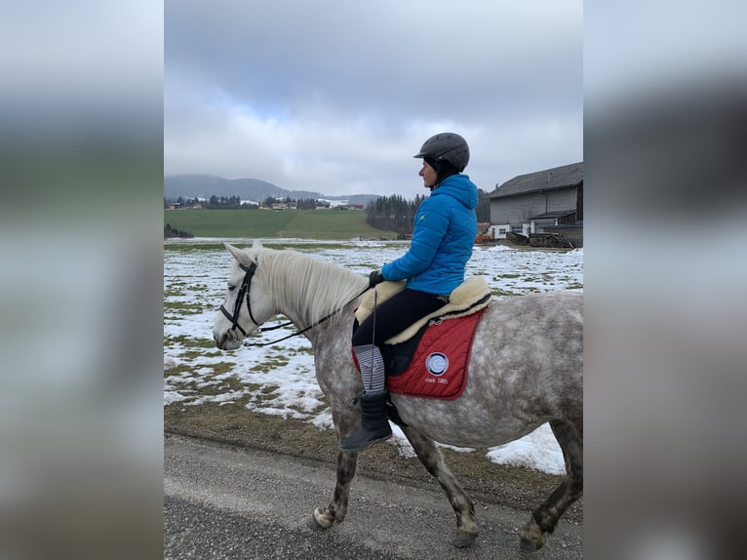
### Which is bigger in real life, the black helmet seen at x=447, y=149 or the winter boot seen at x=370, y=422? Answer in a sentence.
Of the two objects, the black helmet seen at x=447, y=149 and the winter boot seen at x=370, y=422, the larger is the winter boot.

